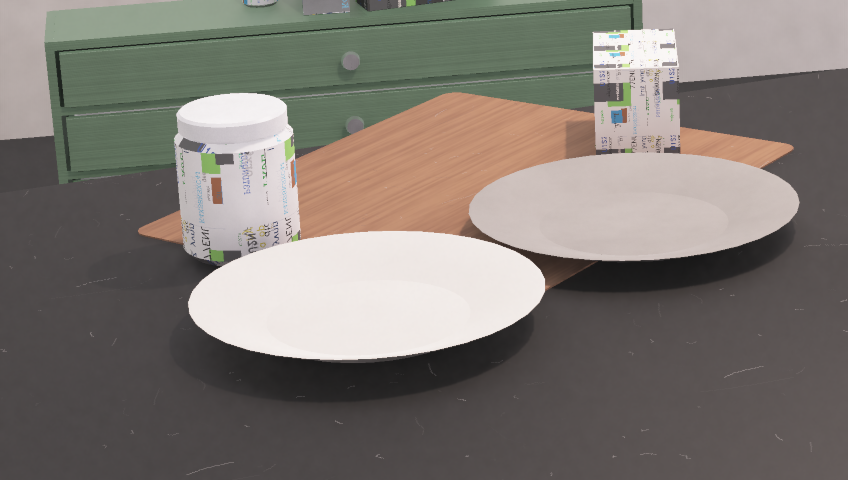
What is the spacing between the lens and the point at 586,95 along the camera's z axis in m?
3.809

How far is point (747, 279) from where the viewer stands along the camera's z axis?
1740 mm

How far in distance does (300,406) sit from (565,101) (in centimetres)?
227.0

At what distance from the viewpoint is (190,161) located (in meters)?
1.792

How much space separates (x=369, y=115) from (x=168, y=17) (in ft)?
1.085

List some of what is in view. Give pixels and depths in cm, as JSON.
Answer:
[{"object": "box", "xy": [636, 91], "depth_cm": 197.1}]

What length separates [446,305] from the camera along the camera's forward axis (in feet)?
5.608

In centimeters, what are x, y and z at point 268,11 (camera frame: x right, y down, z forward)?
(-22.9, -33.7, 380.0)

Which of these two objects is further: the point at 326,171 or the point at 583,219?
the point at 326,171

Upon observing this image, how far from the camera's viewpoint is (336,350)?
5.396ft

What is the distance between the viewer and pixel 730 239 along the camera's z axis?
177.8cm

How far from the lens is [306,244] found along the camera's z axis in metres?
1.789

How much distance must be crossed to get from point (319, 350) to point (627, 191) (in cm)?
35.6

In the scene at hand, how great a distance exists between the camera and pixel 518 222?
1842mm

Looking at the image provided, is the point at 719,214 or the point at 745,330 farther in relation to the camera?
the point at 719,214

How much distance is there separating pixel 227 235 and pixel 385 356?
0.835 feet

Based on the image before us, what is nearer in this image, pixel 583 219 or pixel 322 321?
pixel 322 321

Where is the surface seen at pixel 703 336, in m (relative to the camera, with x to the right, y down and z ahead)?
(0.179, 0.062, 1.648)
